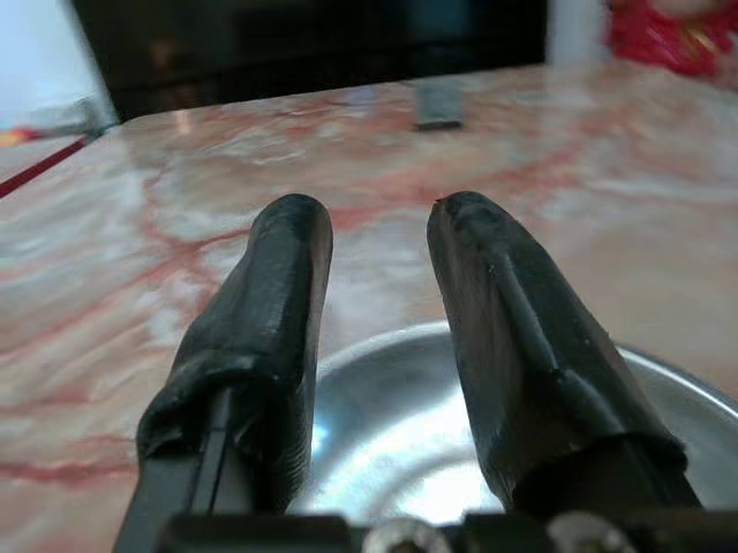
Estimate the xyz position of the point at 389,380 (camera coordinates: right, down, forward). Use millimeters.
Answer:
(8, 45, 193)

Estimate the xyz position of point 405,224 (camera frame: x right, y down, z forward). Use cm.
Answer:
(2.7, -3.5, 35.0)

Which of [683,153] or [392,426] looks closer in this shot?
[392,426]

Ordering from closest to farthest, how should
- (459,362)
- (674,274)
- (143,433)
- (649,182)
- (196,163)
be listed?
(143,433) → (459,362) → (674,274) → (649,182) → (196,163)

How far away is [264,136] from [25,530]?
0.543 meters

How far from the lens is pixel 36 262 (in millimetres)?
382

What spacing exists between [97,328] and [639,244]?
340 millimetres

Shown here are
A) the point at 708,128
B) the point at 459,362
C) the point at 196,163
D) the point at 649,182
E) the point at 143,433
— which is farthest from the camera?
the point at 196,163

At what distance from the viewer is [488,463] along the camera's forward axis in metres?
0.076

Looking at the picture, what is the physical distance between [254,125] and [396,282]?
51.4 cm

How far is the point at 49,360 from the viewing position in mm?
266

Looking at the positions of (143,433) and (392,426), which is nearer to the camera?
(143,433)

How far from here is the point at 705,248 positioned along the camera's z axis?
278 mm

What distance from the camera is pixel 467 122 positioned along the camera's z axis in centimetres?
56.0

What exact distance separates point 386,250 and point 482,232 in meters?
0.242

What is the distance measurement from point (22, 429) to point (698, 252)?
375 millimetres

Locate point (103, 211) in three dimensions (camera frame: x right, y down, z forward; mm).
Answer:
(-266, -60, 466)

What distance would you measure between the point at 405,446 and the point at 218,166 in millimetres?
453

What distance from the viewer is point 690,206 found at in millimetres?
323

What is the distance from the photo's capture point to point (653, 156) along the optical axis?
0.405 metres

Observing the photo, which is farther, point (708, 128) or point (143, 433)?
point (708, 128)

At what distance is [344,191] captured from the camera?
16.64 inches

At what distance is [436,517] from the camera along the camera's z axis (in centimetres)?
16.3
